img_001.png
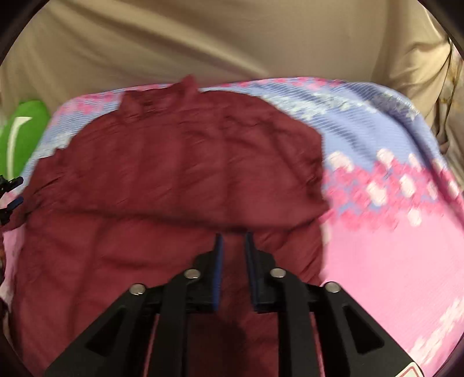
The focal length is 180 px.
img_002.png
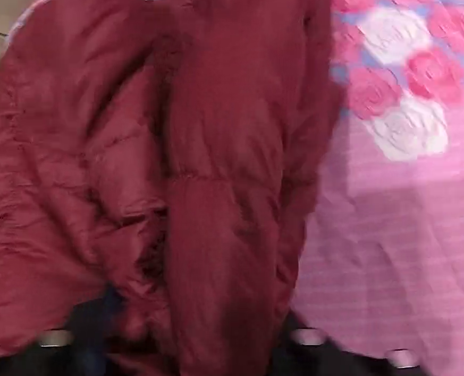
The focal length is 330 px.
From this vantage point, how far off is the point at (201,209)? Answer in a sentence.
I'd estimate 11.2 cm.
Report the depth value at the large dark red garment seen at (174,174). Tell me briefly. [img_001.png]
About 20.1 cm from the camera.
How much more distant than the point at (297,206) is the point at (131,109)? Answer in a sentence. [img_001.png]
The point at (131,109) is 11.4 cm farther back.
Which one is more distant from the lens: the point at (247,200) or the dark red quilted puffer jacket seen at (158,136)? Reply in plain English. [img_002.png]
Looks like the dark red quilted puffer jacket seen at (158,136).
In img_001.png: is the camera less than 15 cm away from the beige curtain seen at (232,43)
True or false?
False.
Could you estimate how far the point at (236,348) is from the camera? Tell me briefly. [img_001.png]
Estimated at 10.4 cm.
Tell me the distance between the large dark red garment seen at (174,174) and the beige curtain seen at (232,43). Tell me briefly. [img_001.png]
About 32.5 cm apart.
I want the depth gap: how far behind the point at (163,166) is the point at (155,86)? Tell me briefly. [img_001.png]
Roughly 17.3 cm.
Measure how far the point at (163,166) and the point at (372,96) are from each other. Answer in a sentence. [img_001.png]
It comes to 45.3 cm.
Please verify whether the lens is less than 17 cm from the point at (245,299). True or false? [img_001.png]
True.
